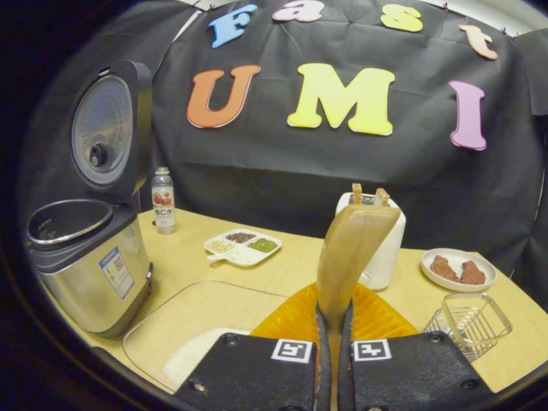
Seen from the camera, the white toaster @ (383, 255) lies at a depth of 300 mm.
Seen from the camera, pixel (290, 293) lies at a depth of 328 mm.
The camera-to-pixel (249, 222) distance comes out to 762 mm.
